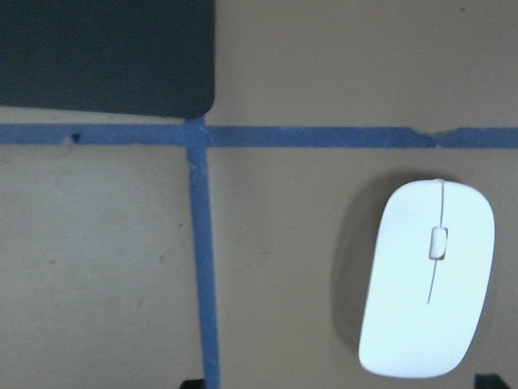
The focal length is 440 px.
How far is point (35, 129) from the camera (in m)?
0.207
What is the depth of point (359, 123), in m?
0.205
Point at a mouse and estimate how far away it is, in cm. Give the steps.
Position in the image: (434, 249)
Edge pixels: (371, 270), (486, 290)
Size in the image = √((486 − 371)² + (290 − 270)²) = 117 px
True size ≈ 5.6 cm
Distance from the camera = focal length × true size ÷ size in the image = 440 × 5.6 ÷ 117 = 21.1 cm
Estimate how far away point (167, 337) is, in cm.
24.8
